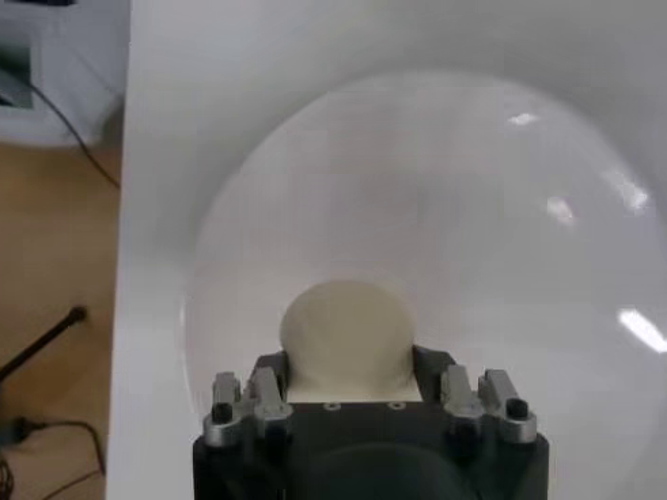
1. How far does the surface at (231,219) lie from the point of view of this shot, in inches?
10.3 inches
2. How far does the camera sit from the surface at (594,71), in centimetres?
29.2 centimetres
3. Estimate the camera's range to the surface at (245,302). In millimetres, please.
278 millimetres
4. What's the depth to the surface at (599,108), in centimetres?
29.4 centimetres
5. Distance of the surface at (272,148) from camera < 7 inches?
Nope
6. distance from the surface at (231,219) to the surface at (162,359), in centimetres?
10.6 centimetres
